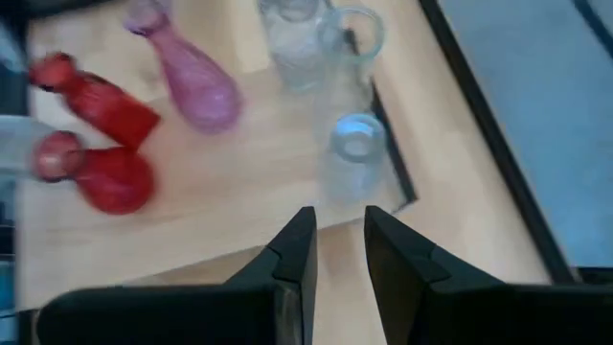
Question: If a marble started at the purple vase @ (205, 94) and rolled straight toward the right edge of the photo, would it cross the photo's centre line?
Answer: Yes.

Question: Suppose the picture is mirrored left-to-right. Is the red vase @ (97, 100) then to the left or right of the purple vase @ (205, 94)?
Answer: Right.

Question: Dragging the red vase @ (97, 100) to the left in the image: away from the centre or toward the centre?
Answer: Away from the centre.

